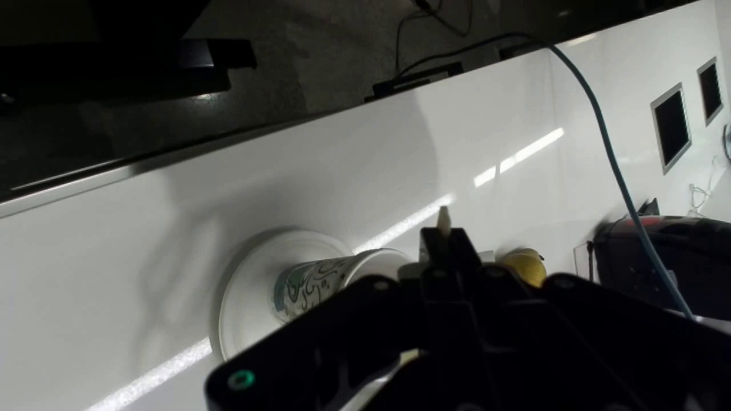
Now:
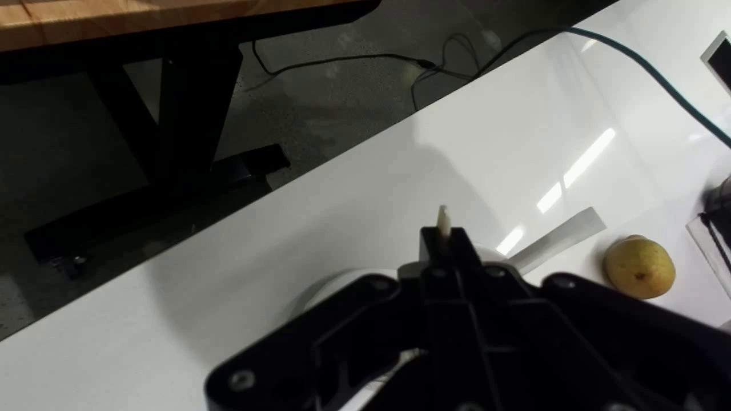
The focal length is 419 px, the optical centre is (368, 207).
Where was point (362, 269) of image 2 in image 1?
[307, 227]
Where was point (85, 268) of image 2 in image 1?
[12, 108]
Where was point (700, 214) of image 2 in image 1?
[588, 242]
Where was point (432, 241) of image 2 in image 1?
on the gripper
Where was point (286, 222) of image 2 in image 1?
[253, 169]
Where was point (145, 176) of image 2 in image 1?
[97, 27]
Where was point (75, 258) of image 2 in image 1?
[3, 95]
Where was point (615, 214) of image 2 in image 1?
[524, 225]
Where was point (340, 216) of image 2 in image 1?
[301, 174]
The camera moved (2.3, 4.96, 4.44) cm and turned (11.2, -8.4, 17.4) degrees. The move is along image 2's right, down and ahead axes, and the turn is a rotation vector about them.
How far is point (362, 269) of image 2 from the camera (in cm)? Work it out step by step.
Same point in image 1: (307, 227)
Lens distortion: small
With the camera's turn undone = (307, 227) rotated by (-11.2, 8.4, -17.4) degrees = (389, 318)
Disparity in y = 318 - 269 = 49 px
Pixels from centre = 318 - 207 = 111 px
Depth = (focal length * move down - pixels from centre * move ahead) / disparity = (419 * 4.96 - 111 * 4.44) / 49 = (2078.24 - 492.84) / 49 = 1585.4 / 49 = 32.4 cm
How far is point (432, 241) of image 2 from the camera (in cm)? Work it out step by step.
Same point in image 1: it moves with the camera, so can't triangulate
Depth ~ 15.6 cm
